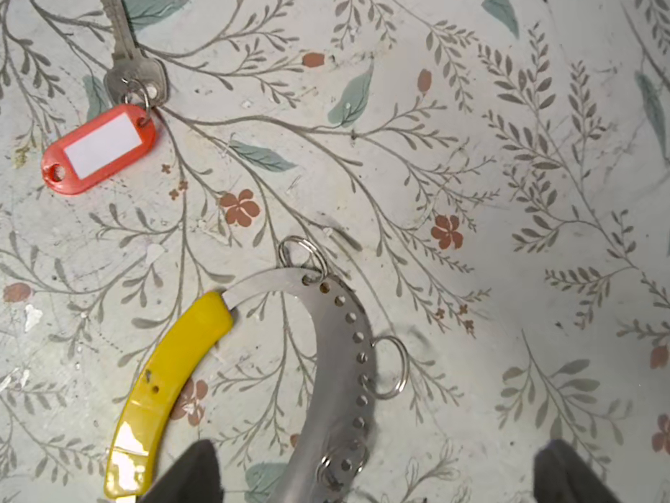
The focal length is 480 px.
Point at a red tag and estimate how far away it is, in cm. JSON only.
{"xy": [111, 140], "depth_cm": 20.2}
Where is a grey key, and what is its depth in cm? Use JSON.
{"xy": [135, 74], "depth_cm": 20.6}
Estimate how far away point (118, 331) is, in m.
0.199
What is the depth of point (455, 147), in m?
0.216
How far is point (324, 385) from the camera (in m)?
0.202
